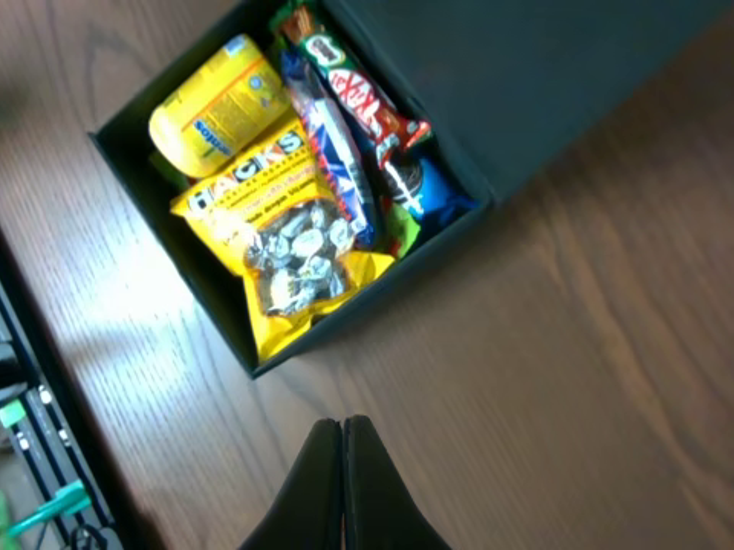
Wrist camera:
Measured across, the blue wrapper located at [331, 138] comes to 2 cm.
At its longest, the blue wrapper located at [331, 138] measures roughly 13 cm.
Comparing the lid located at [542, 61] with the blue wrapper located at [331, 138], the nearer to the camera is the lid.
